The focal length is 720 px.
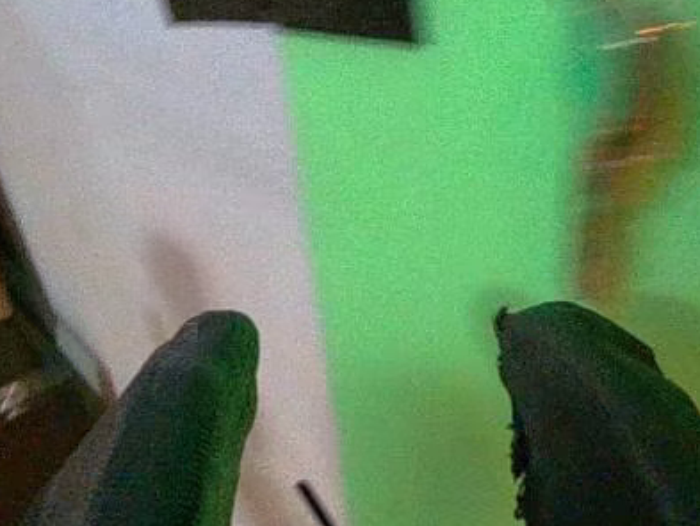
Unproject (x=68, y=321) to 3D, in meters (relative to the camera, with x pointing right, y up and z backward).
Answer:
(-0.225, -0.047, -0.570)

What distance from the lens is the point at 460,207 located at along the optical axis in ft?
0.44

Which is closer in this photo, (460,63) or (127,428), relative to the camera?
(127,428)

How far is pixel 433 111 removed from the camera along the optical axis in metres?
0.13

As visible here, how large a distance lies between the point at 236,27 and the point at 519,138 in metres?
0.10

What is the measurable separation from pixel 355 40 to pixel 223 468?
0.318ft

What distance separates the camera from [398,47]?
135 mm

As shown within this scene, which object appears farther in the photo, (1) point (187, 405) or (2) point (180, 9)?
(2) point (180, 9)

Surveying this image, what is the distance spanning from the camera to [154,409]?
0.07m

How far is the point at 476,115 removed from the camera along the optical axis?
0.12 metres

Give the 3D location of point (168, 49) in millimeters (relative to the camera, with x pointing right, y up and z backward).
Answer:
(-56, 66, -221)

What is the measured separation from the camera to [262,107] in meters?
0.19

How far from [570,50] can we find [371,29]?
0.05 m

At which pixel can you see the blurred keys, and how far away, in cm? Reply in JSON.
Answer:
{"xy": [629, 148], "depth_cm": 10.0}

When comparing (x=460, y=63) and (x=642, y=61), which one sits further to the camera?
(x=460, y=63)

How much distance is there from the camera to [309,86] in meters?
0.17

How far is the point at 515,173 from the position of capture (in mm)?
119

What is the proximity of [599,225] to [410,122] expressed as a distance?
0.144 ft
